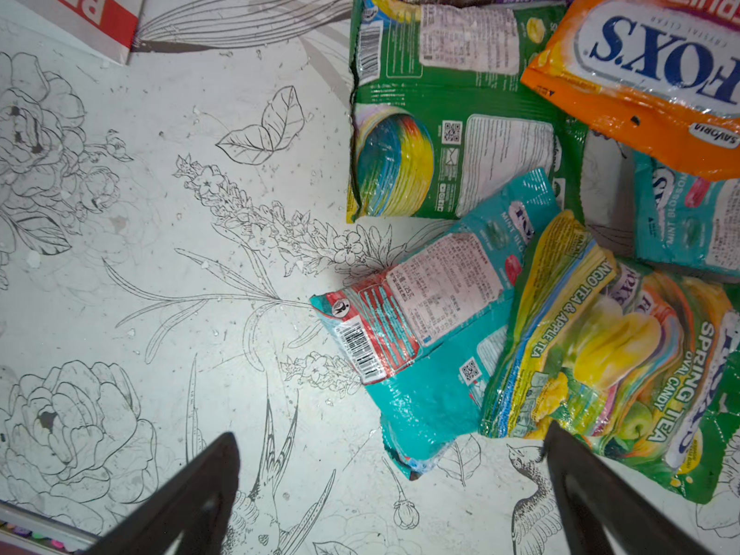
If the teal packet at x=416, y=323 is struck on the side facing away from the green packet at x=633, y=358, which way does it get knocked from the camera's view, right or left? Right.
If you number the objects in this photo along a horizontal line so that the green packet at x=633, y=358 gets a larger number than the teal packet at x=416, y=323, do you start counting from the right or left? Left.
